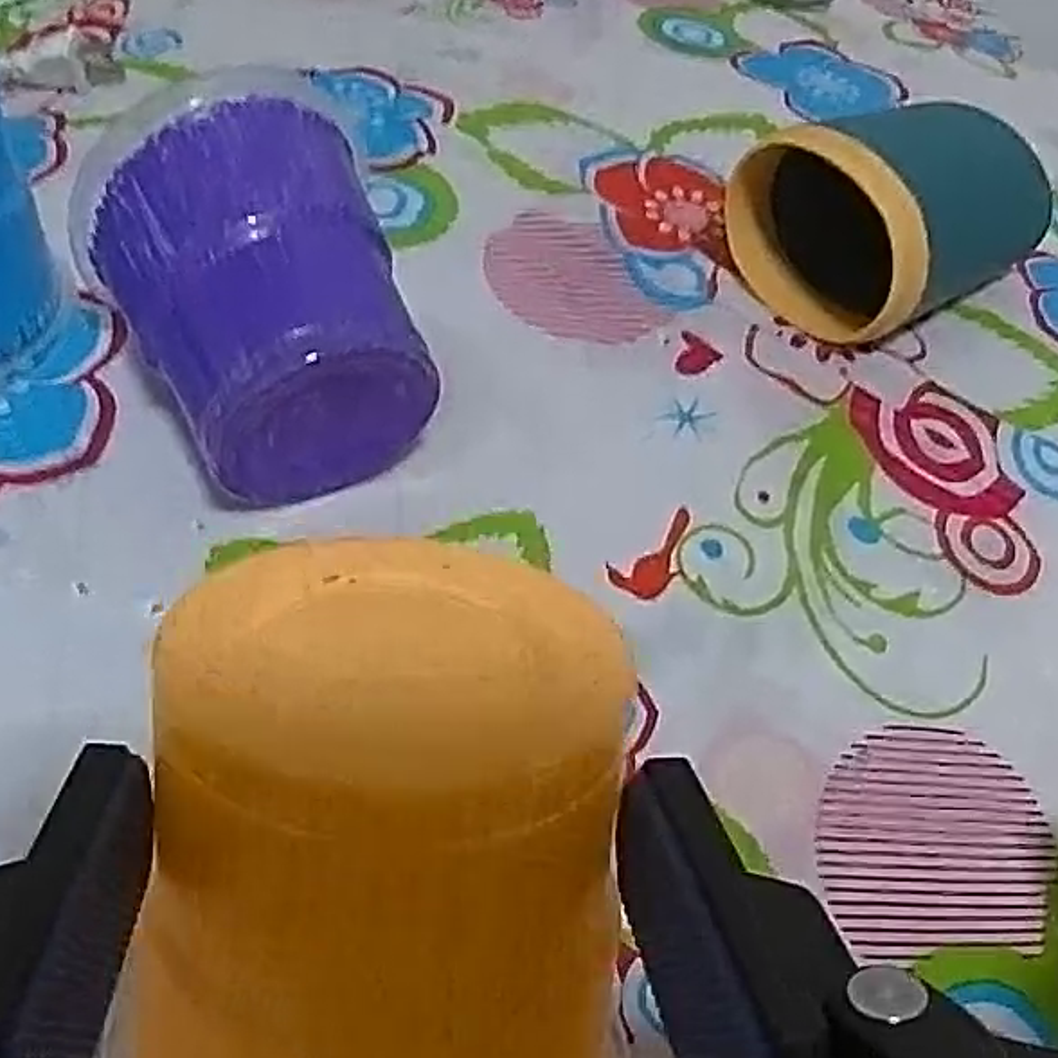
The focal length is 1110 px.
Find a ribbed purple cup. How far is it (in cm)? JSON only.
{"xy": [229, 233], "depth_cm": 22.6}
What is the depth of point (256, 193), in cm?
22.9
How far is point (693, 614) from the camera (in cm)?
23.3
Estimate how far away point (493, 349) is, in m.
0.292
